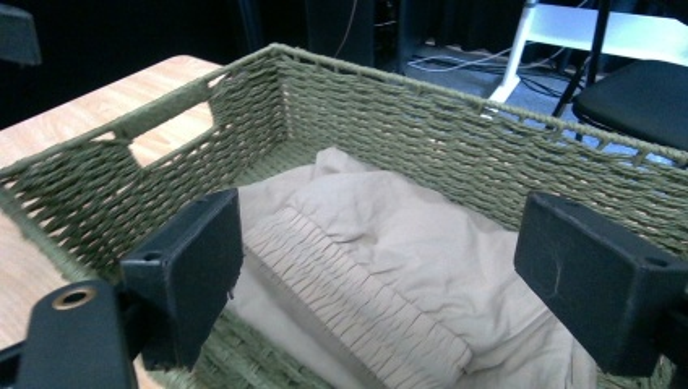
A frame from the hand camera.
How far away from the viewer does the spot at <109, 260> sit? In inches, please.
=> 12 in
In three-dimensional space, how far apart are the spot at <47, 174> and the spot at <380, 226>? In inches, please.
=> 10 in
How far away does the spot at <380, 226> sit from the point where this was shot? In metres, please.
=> 0.30 m
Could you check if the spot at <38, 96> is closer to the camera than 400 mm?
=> no
